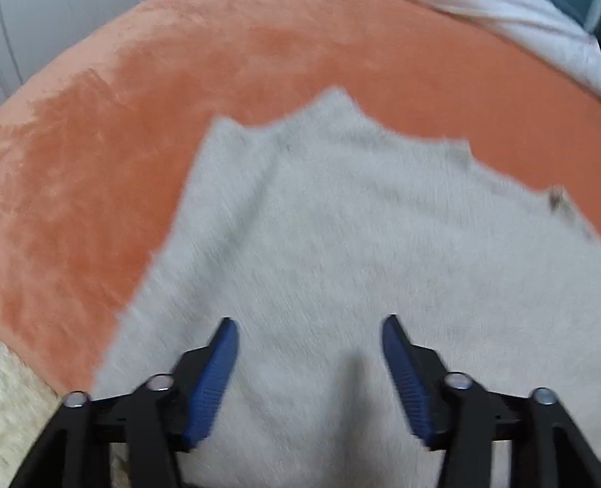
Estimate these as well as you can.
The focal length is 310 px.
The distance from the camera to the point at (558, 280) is 19.3 cm.
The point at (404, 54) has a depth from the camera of 38.6 cm.
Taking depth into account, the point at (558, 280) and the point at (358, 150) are 20.2 cm apart.
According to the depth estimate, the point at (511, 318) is 17.0 cm from the camera.
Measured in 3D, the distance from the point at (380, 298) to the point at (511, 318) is 9.9 cm.
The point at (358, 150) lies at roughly 22.1 cm from the camera.
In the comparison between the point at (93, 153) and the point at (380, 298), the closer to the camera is the point at (380, 298).
